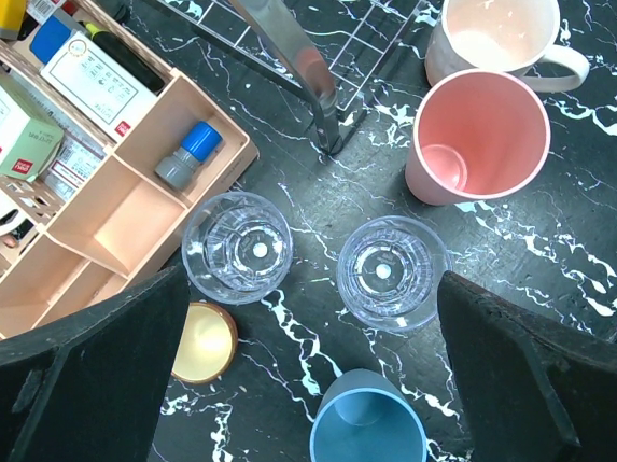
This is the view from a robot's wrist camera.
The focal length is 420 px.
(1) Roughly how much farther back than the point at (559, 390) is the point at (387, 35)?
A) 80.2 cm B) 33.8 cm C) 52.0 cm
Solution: B
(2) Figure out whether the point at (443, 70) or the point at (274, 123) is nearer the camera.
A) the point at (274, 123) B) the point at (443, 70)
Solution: B
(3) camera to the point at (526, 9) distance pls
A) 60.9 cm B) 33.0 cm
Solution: B
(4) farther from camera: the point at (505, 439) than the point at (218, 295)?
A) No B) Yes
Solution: A
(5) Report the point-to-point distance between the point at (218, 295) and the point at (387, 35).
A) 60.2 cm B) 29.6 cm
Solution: B
